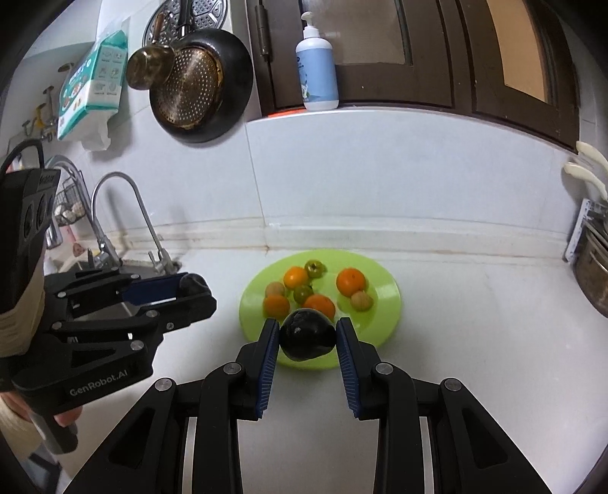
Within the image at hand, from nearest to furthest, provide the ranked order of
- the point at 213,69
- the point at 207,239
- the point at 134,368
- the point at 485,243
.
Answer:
the point at 134,368 < the point at 213,69 < the point at 485,243 < the point at 207,239

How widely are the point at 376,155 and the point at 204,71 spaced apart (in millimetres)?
310

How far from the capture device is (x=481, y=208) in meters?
0.332

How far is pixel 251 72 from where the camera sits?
0.276 m

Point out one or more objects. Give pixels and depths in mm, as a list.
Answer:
- faucet (151, 228): 400 mm
- green plate (384, 304): 290 mm
- strainer (201, 87): 267 mm
- soap bottle (317, 72): 274 mm

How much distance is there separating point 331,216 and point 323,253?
2.86 inches

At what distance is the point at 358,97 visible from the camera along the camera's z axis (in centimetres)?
33.4

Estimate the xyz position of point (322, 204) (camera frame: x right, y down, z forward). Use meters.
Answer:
(0.026, -0.099, 0.405)

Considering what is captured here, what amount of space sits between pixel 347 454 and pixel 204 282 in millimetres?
196

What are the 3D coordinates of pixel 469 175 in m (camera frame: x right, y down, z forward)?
(0.274, -0.144, 0.306)

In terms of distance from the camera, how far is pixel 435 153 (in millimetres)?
304

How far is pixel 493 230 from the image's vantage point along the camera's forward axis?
0.340 meters

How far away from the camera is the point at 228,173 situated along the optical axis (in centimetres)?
40.1

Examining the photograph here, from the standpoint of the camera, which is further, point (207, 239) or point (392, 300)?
point (207, 239)

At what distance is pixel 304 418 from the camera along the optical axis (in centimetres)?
19.6

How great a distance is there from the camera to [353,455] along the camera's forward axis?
157 mm

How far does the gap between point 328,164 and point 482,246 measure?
32.7cm

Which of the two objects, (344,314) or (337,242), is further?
(337,242)
